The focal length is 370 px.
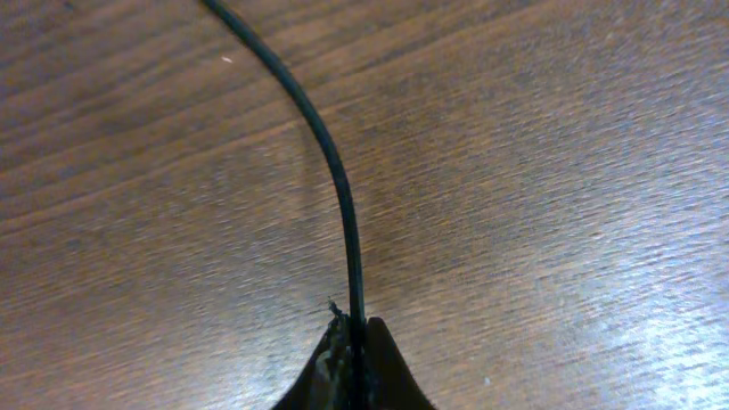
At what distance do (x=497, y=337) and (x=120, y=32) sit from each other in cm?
13.8

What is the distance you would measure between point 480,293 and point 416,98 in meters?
0.058

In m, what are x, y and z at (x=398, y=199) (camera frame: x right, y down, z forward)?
(0.009, -0.001, 0.103)

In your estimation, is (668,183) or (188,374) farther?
(188,374)

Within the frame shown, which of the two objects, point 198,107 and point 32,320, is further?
point 32,320

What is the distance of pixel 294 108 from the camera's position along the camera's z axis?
101 millimetres

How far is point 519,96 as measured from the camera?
0.095 meters

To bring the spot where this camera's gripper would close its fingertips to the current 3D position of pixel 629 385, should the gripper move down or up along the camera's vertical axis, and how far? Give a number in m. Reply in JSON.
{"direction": "down", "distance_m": 0.020}

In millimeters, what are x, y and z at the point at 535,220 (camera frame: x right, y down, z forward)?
(46, 4, 101)

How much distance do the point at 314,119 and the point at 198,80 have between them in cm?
3.4

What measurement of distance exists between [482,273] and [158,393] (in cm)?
11.5

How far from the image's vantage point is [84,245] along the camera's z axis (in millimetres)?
116

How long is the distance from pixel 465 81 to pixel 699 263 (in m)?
0.081

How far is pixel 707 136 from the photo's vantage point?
92 millimetres

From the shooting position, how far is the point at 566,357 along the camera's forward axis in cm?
10.8

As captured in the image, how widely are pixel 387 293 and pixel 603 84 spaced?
7.9cm

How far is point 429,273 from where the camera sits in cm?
10.7

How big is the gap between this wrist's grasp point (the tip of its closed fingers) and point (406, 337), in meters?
0.022

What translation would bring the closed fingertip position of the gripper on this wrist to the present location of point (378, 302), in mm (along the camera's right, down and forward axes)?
(5, -5, 15)

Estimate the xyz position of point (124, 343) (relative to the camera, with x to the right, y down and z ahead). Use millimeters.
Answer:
(-81, 46, 122)

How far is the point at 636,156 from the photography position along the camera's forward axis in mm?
95

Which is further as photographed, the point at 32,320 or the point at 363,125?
the point at 32,320

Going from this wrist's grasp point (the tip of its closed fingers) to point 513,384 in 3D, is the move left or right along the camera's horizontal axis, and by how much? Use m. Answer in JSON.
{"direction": "right", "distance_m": 0.046}

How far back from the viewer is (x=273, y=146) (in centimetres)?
10.4

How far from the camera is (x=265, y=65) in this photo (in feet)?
0.326
